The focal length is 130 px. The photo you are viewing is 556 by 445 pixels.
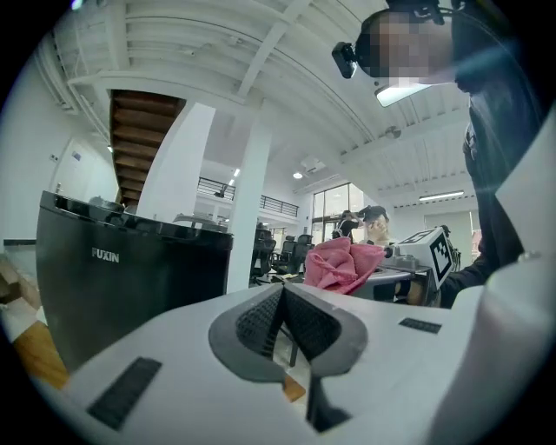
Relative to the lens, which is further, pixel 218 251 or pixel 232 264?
pixel 232 264

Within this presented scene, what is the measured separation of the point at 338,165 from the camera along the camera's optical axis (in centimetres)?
215.0

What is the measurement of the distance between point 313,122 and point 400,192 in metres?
2.84

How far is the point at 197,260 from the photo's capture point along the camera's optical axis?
0.20 metres

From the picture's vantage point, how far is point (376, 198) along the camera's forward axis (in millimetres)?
3139

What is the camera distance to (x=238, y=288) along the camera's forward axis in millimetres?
1040

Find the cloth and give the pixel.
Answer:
(345, 264)

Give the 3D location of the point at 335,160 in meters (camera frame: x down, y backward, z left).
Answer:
(-1.017, -2.096, -0.965)

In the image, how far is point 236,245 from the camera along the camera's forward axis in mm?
1065

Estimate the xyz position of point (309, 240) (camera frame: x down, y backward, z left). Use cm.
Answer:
(38.6, -226.2, -51.2)

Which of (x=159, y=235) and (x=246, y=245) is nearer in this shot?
(x=159, y=235)

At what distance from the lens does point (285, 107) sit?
1.46m

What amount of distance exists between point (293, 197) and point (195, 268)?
803.2 centimetres

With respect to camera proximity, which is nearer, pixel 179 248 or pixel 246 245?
pixel 179 248

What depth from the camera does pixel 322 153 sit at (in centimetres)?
193.7

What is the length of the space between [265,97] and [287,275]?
2.23m

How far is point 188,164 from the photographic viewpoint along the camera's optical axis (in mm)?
1994

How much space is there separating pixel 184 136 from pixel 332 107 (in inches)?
75.00
